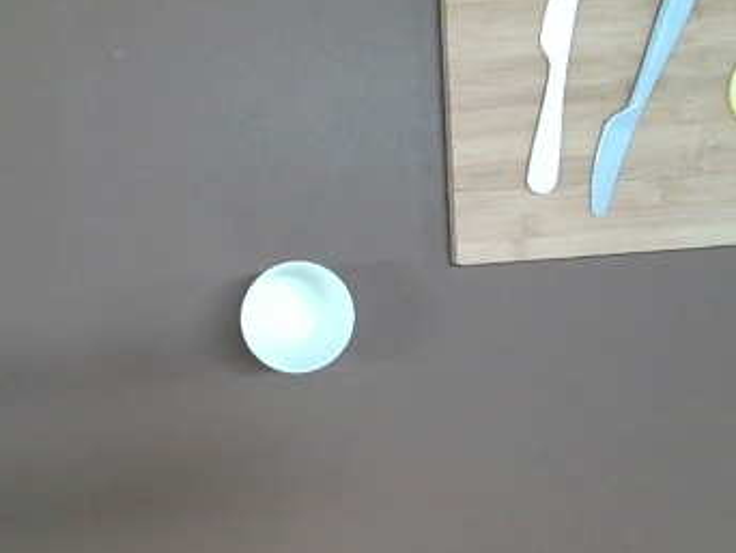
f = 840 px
From the viewpoint of this photo, the spot at pixel <121, 3> is 61.2 centimetres away.
In this image, the depth of the spot at pixel <211, 532> is roughly 64.3 centimetres.
Looking through the camera, the spot at pixel <354, 186> is about 64.3 centimetres away.
